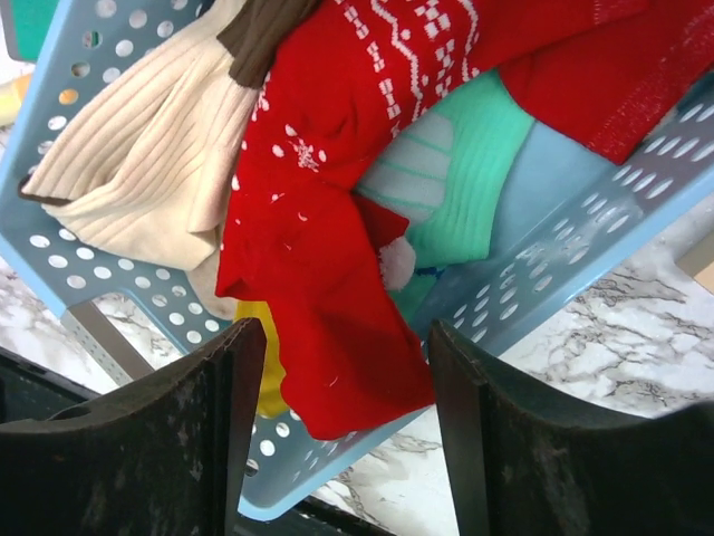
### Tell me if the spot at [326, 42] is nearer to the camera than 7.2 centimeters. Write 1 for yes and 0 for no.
0

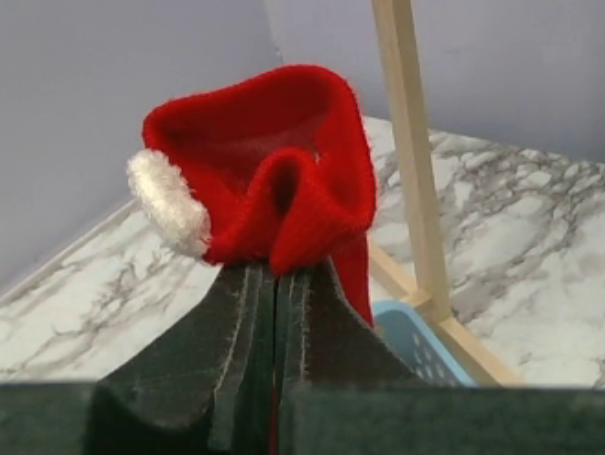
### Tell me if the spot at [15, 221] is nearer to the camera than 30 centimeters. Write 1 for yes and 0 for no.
0

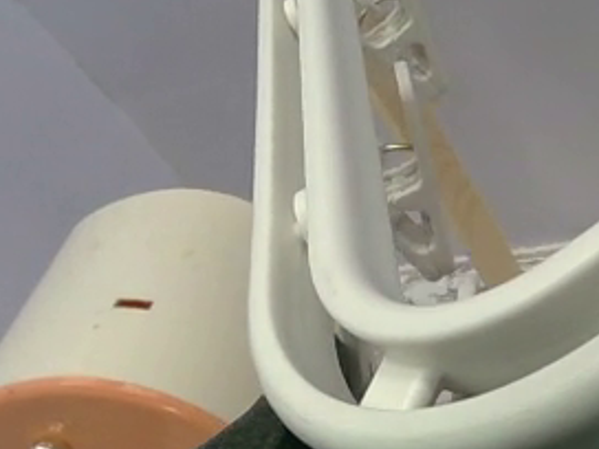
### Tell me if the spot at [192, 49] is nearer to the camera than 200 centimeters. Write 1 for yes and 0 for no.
1

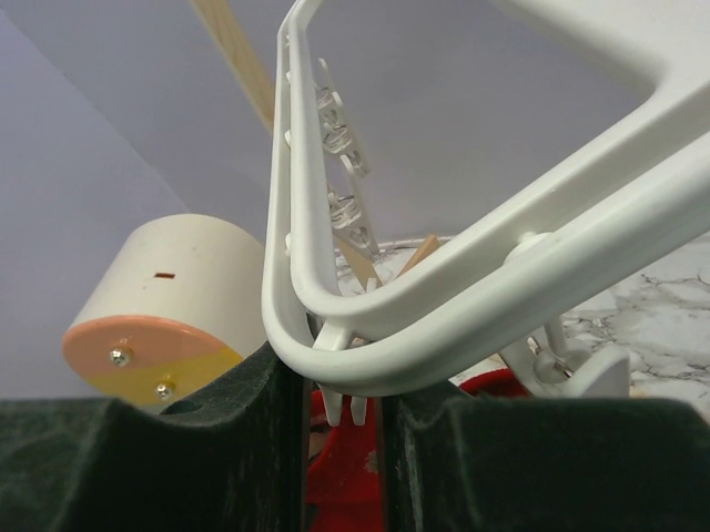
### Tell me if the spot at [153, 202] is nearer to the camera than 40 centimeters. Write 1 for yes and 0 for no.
0

